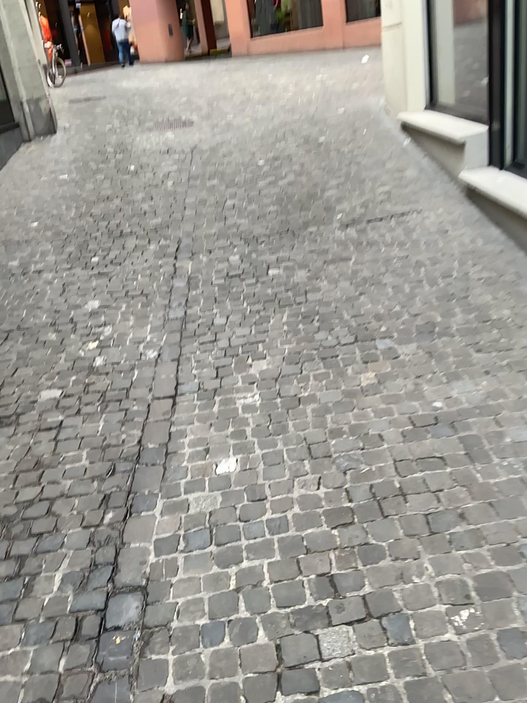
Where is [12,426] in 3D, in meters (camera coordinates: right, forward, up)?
(-1.24, 3.24, -0.37)

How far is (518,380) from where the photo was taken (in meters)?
2.87

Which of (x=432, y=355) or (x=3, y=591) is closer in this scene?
(x=3, y=591)

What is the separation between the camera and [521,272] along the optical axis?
3.68 meters

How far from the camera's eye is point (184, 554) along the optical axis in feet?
7.40

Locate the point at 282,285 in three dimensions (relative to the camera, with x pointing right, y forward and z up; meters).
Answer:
(0.13, 4.28, 0.44)

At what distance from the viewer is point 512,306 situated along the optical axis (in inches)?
136

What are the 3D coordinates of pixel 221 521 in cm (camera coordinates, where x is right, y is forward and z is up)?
(-15, 237, -61)

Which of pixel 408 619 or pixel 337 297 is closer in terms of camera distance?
pixel 408 619

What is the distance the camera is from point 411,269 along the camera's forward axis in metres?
4.14

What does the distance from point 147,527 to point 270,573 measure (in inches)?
21.2

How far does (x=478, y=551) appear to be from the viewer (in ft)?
6.77

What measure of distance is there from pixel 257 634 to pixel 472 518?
812mm

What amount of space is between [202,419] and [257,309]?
1.17 metres

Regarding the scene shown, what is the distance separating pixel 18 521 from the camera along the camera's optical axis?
99.5 inches

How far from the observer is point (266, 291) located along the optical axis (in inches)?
166

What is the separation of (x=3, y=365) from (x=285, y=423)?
1.85 metres

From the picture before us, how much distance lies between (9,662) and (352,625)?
39.8 inches

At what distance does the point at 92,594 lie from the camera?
7.13ft

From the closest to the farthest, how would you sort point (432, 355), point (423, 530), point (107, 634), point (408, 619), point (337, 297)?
point (408, 619), point (107, 634), point (423, 530), point (432, 355), point (337, 297)

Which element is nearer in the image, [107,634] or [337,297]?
[107,634]

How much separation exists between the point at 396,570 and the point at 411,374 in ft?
3.94

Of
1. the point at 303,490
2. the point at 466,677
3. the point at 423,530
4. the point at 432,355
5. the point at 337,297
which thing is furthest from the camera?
the point at 337,297
